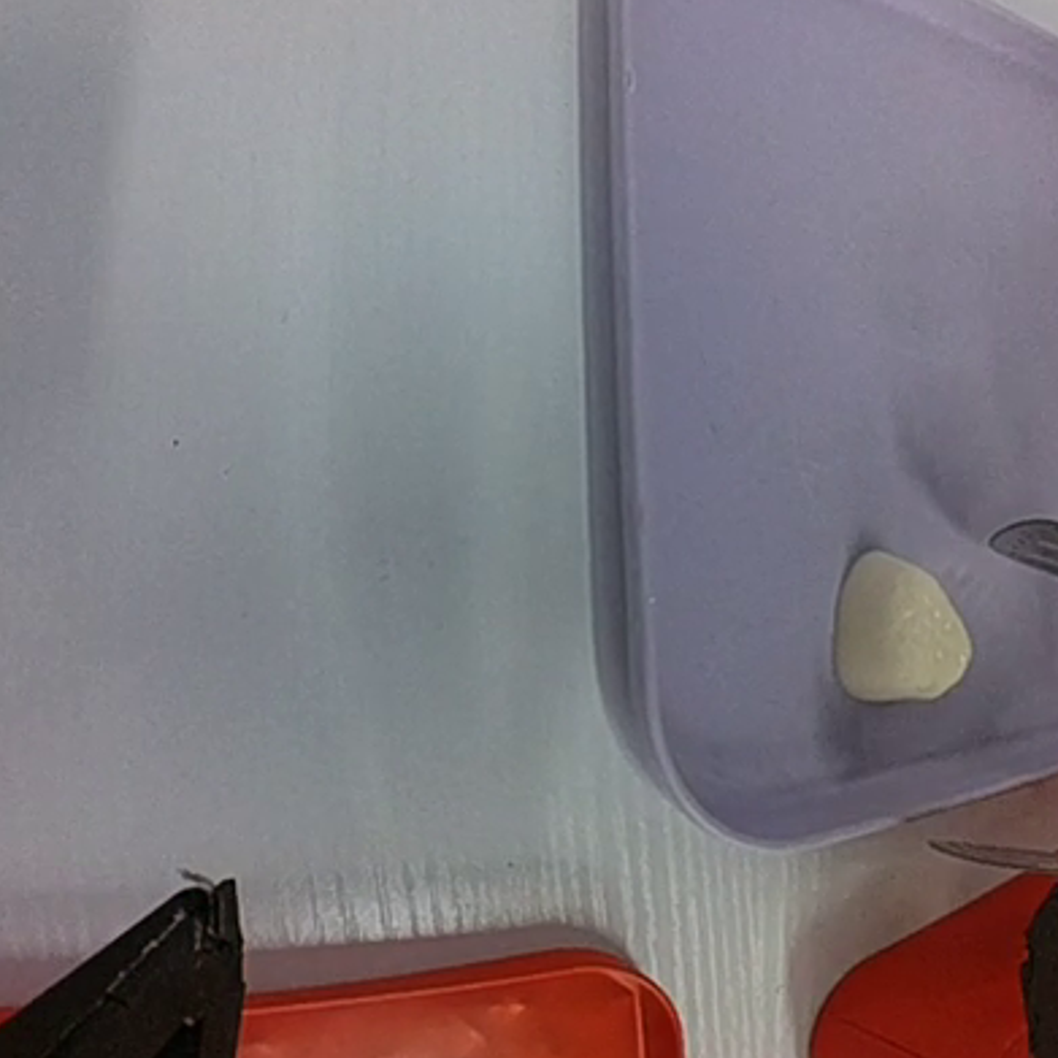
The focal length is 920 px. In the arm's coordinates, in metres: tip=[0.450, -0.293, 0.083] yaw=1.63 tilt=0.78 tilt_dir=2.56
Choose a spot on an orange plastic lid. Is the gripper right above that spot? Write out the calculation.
Orange plastic lid: pixel (531, 1051)
Going straight down, the gripper lands at: (431, 829)
Error right in the image ~ 0.018 m
Error up in the image ~ -0.048 m
Image right, in the arm's axes = (cos(yaw), sin(yaw)) = (cos(1.63), sin(1.63)) = (-0.059, 0.998)
Image up, in the arm's axes = (-sin(yaw), cos(yaw)) = (-0.998, -0.059)
Move = error right * image right + error up * image up = 0.018 * (-0.059, 0.998) + (-0.048) * (-0.998, -0.059) = (0.047, 0.021) m
New position = tip + move = (0.450, -0.293) + (0.047, 0.021) = (0.497, -0.272) m
Length of the move = sqrt(0.047**2 + 0.021**2) = 0.051 m
Lined up (within 0.02 m)? 0.051 >= 0.02, so no
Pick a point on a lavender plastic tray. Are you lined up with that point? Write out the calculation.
Lavender plastic tray: pixel (945, 288)
Going straight down, the gripper lands at: (431, 829)
Error right in the image ~ 0.127 m
Error up in the image ~ 0.122 m
Image right, in the arm's axes = (cos(yaw), sin(yaw)) = (cos(1.63), sin(1.63)) = (-0.059, 0.998)
Image up, in the arm's axes = (-sin(yaw), cos(yaw)) = (-0.998, -0.059)
Move = error right * image right + error up * image up = 0.127 * (-0.059, 0.998) + 0.122 * (-0.998, -0.059) = (-0.129, 0.120) m
New position = tip + move = (0.450, -0.293) + (-0.129, 0.120) = (0.321, -0.173) m
Length of the move = sqrt((-0.129)**2 + 0.120**2) = 0.176 m
Lined up (within 0.02 m)? 0.176 >= 0.02, so no
